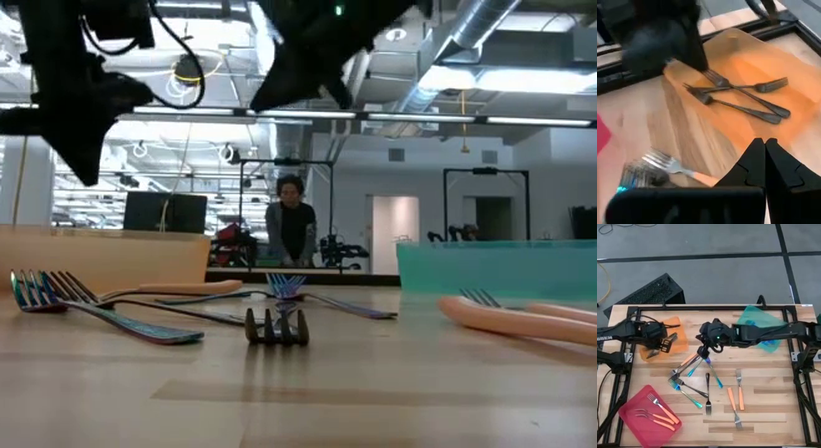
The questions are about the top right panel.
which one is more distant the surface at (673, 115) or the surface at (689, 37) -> The surface at (673, 115) is more distant.
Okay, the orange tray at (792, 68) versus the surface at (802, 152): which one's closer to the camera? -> The surface at (802, 152) is the nearer one.
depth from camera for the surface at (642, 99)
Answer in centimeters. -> It's about 44.9 cm away.
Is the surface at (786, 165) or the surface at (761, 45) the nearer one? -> Going with the surface at (786, 165).
